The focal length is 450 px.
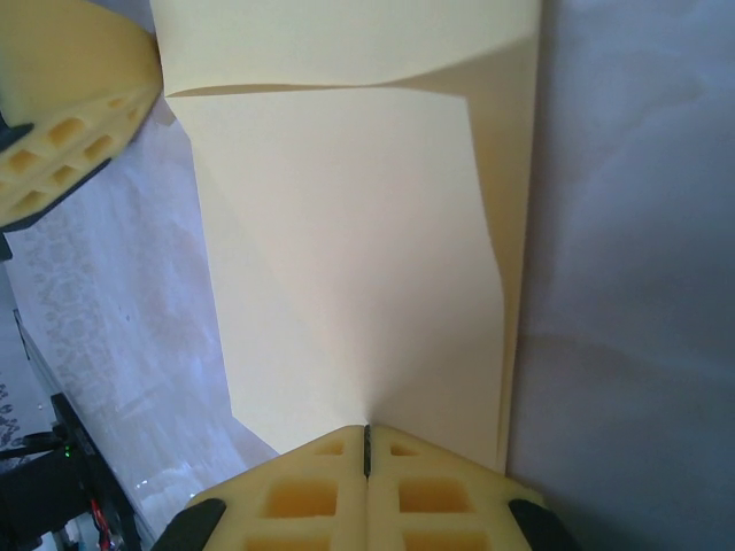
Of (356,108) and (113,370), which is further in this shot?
(113,370)

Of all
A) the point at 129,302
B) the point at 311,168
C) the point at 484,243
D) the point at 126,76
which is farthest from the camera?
the point at 129,302

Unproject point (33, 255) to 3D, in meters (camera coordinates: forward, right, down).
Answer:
(0.361, -0.270, -0.020)

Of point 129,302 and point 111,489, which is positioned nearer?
point 129,302

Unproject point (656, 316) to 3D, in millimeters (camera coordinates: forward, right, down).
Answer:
(51, 33, 4)

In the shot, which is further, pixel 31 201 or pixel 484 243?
pixel 31 201

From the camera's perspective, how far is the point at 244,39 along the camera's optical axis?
3.52 inches

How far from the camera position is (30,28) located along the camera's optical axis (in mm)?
93

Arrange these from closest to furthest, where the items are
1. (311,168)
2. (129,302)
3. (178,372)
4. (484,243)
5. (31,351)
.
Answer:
(484,243)
(311,168)
(178,372)
(129,302)
(31,351)

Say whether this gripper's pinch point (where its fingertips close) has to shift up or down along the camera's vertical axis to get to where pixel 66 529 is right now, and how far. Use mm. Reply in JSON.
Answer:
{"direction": "down", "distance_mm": 196}

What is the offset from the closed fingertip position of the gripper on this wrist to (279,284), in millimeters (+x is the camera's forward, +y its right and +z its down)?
(12, -21, -34)

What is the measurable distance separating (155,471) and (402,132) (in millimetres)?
256

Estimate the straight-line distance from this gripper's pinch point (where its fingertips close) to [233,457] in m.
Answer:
0.084

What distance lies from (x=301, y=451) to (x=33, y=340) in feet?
1.913

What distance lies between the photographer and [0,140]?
0.091m

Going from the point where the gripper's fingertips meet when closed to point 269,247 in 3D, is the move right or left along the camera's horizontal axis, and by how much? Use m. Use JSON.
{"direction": "left", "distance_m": 0.023}

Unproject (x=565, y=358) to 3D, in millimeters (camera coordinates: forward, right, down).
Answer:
(60, 26, 10)

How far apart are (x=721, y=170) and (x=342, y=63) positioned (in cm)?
5.5

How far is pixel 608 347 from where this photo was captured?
0.055m

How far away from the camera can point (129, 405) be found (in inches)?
10.04

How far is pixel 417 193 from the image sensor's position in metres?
0.070

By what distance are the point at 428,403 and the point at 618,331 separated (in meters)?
0.036

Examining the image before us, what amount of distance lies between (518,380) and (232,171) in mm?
79

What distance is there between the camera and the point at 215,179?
113mm

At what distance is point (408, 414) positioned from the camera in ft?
0.279

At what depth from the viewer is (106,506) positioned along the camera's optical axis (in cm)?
36.8

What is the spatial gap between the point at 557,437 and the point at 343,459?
0.034 m
